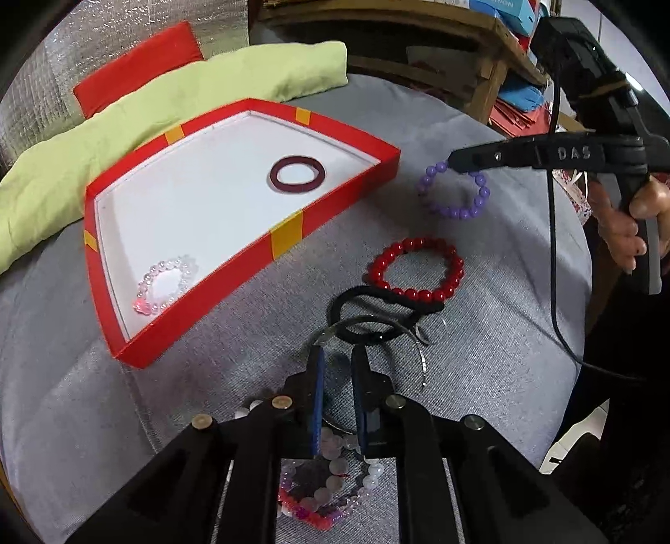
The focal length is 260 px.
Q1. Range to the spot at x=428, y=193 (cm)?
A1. Approx. 21.5cm

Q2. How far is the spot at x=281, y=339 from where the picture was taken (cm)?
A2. Approx. 14.2cm

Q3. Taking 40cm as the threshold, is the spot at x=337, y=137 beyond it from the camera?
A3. Nope

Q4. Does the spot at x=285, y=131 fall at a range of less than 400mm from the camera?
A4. Yep

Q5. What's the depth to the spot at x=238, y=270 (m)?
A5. Approx. 0.146m

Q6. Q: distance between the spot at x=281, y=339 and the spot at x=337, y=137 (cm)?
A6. Approx. 21.3cm

